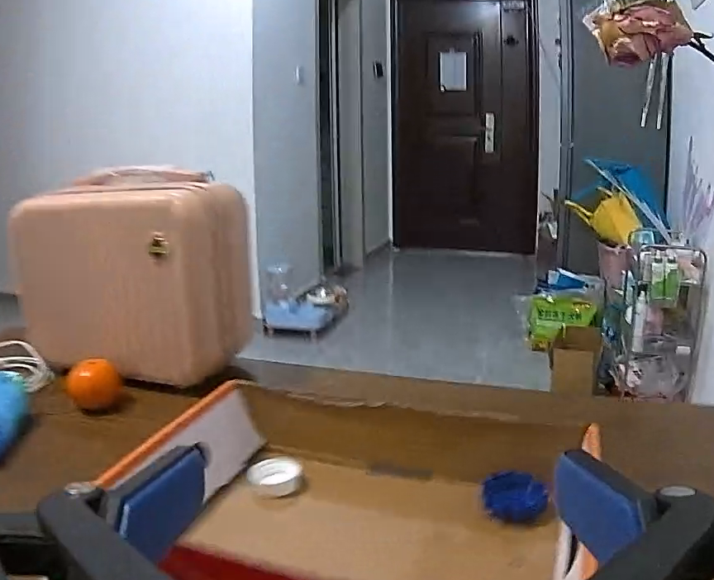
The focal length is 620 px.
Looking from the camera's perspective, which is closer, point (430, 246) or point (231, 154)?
point (231, 154)

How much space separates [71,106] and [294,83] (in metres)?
1.309

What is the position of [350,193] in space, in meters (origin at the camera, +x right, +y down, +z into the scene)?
(-0.046, -0.674, 4.284)

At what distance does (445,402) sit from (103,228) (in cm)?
43.8

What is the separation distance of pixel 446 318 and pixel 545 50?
7.960ft

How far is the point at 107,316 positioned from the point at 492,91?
14.432 ft

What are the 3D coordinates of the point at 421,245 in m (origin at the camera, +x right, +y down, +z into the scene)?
(0.536, -0.367, 5.085)

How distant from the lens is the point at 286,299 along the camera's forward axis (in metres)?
3.371

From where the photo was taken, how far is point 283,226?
334.5 cm

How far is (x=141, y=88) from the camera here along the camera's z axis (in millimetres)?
3004

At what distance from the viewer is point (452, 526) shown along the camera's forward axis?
45.1 cm

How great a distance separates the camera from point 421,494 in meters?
0.496

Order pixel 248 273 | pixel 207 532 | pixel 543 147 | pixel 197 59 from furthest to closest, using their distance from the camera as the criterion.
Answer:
pixel 543 147 → pixel 197 59 → pixel 248 273 → pixel 207 532

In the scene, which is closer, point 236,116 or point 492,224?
point 236,116

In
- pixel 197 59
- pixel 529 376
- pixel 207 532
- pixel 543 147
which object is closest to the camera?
pixel 207 532

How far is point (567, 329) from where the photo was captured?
244.4 centimetres

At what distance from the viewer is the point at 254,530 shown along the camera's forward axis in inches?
17.80

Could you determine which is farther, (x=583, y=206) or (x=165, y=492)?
(x=583, y=206)

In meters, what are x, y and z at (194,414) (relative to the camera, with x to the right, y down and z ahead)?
(-0.138, 0.104, 0.501)

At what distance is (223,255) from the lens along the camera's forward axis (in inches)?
27.88

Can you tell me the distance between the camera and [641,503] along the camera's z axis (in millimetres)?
93

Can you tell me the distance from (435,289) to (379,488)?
11.423 feet

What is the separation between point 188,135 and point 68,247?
96.94 inches
